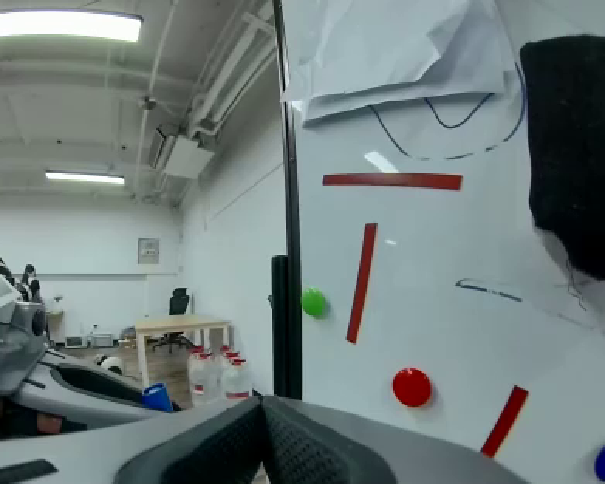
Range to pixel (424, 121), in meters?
0.172m
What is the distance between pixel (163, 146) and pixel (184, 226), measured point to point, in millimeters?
2140mm
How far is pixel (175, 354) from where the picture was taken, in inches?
121.1in
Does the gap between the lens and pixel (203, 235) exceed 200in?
No
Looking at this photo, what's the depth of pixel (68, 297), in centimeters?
308.2cm
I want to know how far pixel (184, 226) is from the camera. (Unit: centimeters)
447.1cm
